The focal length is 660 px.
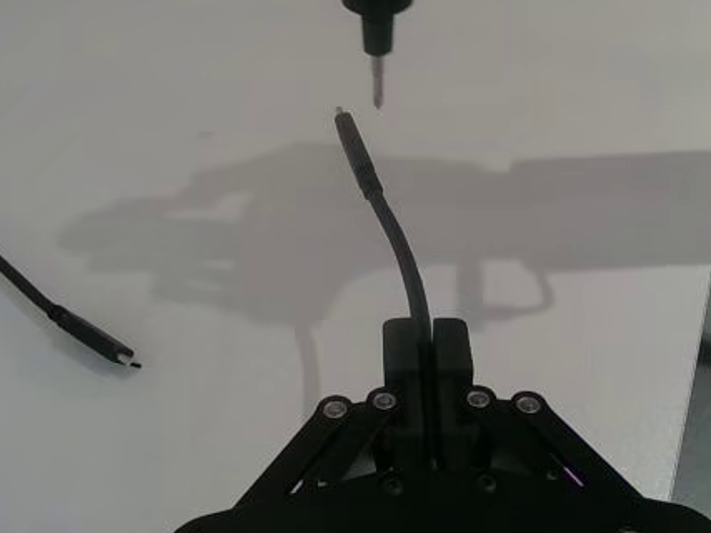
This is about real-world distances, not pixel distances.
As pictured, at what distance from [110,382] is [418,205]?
0.15m

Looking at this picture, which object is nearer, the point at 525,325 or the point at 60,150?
the point at 525,325

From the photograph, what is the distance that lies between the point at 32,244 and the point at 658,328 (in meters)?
0.27

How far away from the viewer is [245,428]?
0.781 feet

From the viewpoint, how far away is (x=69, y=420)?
25.0 cm

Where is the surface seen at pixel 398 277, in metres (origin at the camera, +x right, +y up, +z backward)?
(0.018, -0.004, -0.271)

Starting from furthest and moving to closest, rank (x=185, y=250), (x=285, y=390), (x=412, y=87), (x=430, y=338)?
(x=412, y=87), (x=185, y=250), (x=285, y=390), (x=430, y=338)

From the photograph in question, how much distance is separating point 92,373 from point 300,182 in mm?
123

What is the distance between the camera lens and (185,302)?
27.6 centimetres

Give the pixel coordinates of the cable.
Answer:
(400,242)

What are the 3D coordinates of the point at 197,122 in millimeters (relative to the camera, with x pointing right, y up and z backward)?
(-83, 76, -350)

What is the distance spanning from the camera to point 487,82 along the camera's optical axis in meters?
0.34

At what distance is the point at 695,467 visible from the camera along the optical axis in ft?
3.17

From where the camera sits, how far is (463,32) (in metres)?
0.37

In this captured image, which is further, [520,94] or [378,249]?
[520,94]

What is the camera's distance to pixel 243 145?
0.33 metres

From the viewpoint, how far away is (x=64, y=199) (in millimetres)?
325

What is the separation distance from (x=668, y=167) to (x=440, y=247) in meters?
0.12
